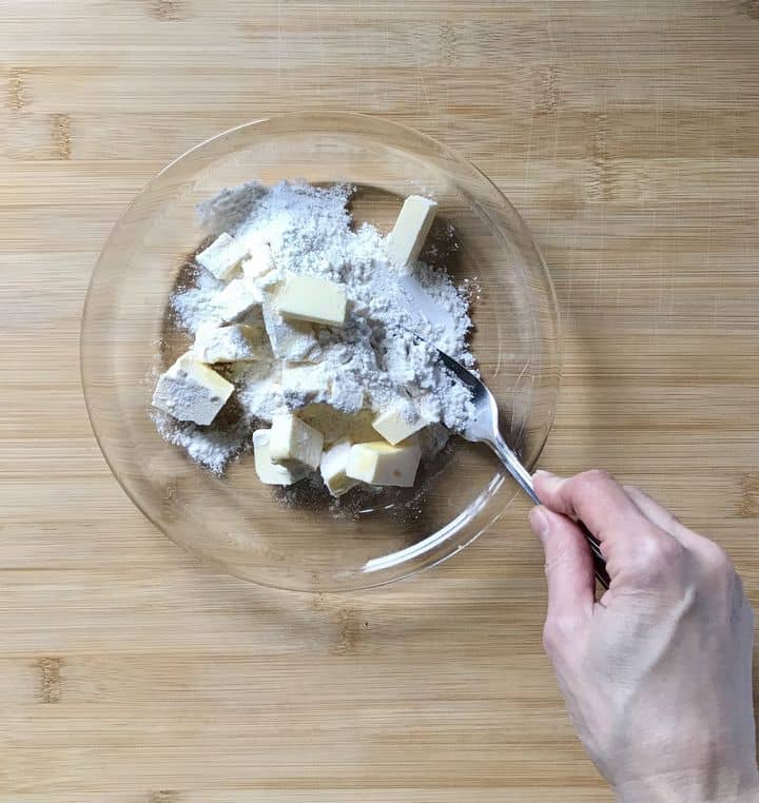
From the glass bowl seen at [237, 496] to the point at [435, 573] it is 10.9 centimeters.
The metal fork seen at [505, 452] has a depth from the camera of 60.4 centimeters.
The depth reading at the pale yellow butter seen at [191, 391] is 59.4 centimeters.
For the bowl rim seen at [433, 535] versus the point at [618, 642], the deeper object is the bowl rim seen at [433, 535].
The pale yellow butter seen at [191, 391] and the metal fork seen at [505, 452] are 15.6 centimeters apart.
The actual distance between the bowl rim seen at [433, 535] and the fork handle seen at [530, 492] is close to 5.8 centimeters.
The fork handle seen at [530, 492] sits 59.6 centimeters from the camera.
